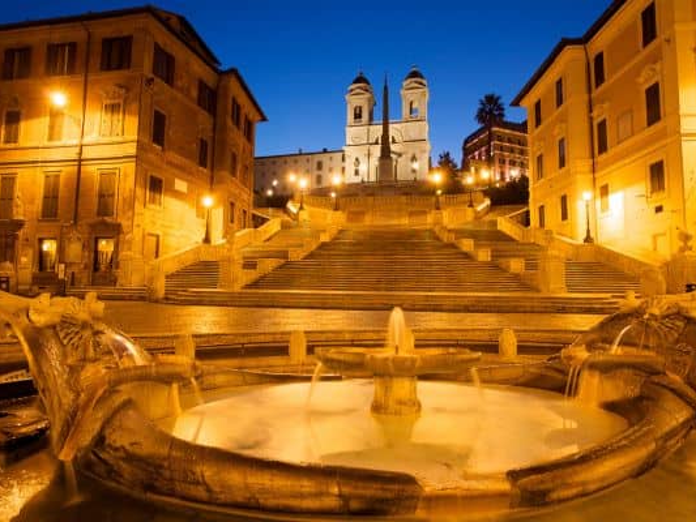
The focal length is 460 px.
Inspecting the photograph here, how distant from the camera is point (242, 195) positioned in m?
38.1

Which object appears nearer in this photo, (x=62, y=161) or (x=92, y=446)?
(x=92, y=446)

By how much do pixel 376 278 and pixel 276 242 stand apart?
10644 mm

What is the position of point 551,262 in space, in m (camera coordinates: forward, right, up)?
(17.23, 7.58, -0.07)

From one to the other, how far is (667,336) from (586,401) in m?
1.21

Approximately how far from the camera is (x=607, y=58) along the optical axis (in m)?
26.9

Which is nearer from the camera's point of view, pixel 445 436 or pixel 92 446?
pixel 92 446

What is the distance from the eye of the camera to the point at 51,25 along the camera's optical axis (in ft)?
91.3

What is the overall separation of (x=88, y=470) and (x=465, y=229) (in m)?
29.6

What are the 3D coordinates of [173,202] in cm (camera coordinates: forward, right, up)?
(2923, -1106, 367)

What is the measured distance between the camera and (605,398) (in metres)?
5.12

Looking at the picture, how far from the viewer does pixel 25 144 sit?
2739 centimetres

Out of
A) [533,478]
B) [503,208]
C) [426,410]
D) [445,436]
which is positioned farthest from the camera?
[503,208]

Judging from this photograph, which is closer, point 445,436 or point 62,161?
point 445,436

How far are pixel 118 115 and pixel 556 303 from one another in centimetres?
2534

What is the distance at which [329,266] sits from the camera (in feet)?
69.9

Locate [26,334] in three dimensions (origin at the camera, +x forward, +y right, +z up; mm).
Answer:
(3606, -2504, -575)

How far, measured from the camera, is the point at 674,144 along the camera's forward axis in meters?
20.8

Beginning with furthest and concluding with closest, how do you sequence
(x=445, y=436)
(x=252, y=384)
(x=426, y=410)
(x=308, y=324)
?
1. (x=308, y=324)
2. (x=252, y=384)
3. (x=426, y=410)
4. (x=445, y=436)

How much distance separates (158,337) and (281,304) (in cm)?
908

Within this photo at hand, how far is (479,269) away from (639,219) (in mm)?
9907

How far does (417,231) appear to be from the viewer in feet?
96.0

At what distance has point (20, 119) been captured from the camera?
91.1 ft
